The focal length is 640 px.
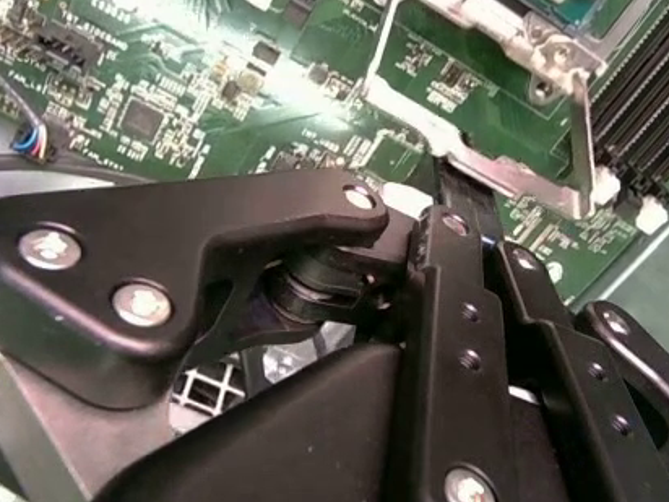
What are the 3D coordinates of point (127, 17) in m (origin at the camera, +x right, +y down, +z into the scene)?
(-0.059, -0.067, 0.188)

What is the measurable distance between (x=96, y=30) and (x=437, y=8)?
3.89 inches

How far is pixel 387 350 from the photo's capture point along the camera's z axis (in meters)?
0.090

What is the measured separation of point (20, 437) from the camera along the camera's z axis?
0.236 ft

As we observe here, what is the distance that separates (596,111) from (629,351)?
0.341 feet

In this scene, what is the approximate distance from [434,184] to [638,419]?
75 mm

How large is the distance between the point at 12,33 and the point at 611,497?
0.195 meters

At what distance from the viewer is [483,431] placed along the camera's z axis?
73 mm

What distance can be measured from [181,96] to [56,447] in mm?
150

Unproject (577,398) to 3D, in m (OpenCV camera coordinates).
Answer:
(0.033, 0.020, 0.085)

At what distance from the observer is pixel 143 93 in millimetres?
200

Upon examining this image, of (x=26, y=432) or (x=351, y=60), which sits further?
(x=351, y=60)

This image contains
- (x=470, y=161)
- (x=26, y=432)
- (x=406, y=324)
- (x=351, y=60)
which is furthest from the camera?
(x=351, y=60)

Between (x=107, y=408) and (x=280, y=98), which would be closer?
(x=107, y=408)

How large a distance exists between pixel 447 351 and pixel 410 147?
129mm

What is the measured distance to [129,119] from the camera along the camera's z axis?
20.5cm

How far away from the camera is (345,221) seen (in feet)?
0.354

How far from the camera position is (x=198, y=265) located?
0.271 feet

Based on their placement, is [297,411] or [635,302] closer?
[297,411]

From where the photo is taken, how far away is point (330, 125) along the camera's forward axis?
0.202 m

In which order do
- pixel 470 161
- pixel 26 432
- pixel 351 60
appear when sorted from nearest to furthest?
pixel 26 432, pixel 470 161, pixel 351 60

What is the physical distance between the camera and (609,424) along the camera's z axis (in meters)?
0.082

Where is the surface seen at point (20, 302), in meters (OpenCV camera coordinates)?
(-0.032, 0.005, 0.069)
